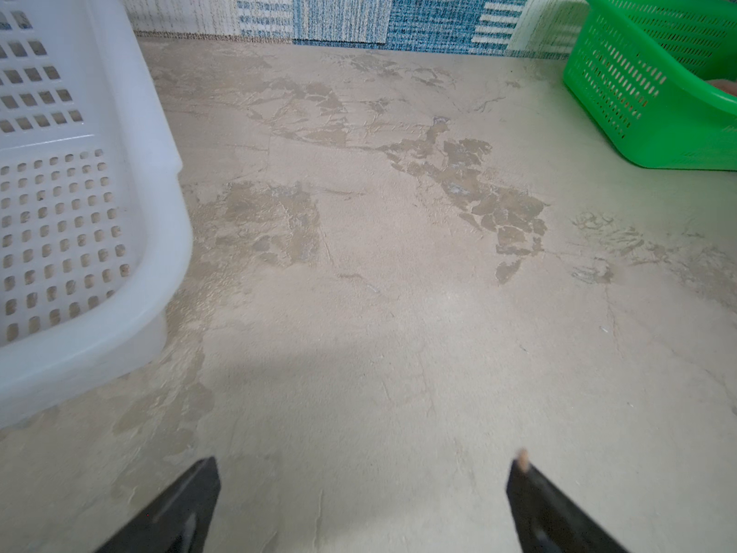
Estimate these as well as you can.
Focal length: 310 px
Looking at a transparency of this image from its reverse side, is the green perforated basket @ [652, 47] to the right or left? left
If this image were displayed mirrored, would the part of the green perforated basket @ [652, 47] show up on the left or right half? left
To keep the part of the white basket @ [60, 162] in the shot while discarding one half, right or left, which half goes? right
Which way should the white basket @ [60, 162] slide to reach the farther side edge of the photo, left or right? right
